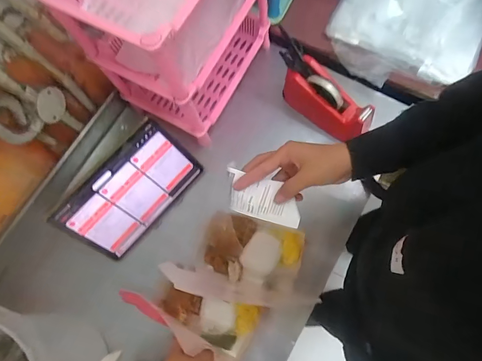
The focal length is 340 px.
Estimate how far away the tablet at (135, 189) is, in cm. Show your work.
Edges: (176, 140), (82, 240)
Actual span ≈ 26.0 cm
Apparent span = √((176 - 82)² + (240 - 140)²) = 137 px
Depth = focal length × actual span / apparent span = 340 × 26.0 / 137 = 64.5 cm
